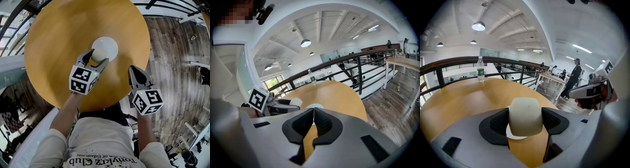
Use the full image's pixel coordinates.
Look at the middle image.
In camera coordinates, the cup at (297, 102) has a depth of 0.7 feet.
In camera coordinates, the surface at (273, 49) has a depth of 9.2 feet.
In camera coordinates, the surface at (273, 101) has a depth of 0.5 feet.
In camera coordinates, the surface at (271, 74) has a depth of 12.2 feet.
